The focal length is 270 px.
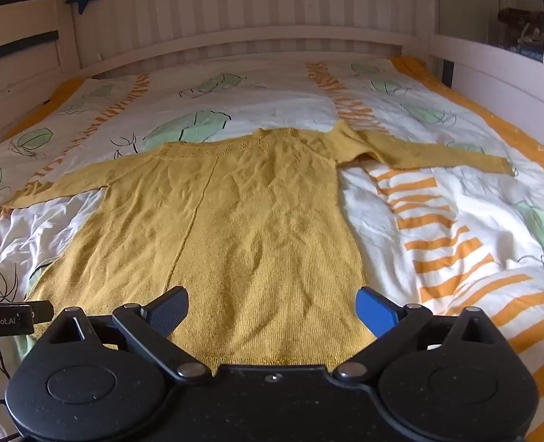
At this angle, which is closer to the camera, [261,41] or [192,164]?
[192,164]

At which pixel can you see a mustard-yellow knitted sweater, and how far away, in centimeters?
(241,221), 30.9 centimeters

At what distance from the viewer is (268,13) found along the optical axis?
1011mm

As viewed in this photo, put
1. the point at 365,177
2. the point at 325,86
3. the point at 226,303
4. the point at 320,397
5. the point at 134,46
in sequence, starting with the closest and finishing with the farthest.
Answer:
1. the point at 320,397
2. the point at 226,303
3. the point at 365,177
4. the point at 325,86
5. the point at 134,46

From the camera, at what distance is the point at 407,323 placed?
0.246 ft

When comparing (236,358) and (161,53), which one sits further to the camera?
(161,53)

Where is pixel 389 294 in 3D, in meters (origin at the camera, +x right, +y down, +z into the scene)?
(0.102, 0.063, 0.217)

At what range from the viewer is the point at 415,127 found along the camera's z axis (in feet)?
1.737

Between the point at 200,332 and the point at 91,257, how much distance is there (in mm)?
190

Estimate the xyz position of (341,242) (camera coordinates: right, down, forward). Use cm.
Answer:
(7.0, 2.1, 26.9)

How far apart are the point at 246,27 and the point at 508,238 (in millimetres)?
1307

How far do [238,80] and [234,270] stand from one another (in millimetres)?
916

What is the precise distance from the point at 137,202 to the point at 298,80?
78.3 cm

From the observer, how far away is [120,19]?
37.48 inches

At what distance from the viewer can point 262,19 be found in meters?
1.031

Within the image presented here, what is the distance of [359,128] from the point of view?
0.528 m

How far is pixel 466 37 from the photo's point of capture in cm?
85.1

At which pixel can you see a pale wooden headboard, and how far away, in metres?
[252,35], 1.065 metres

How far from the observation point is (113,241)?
305mm

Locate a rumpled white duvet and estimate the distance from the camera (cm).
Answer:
(434, 221), 28.2 cm
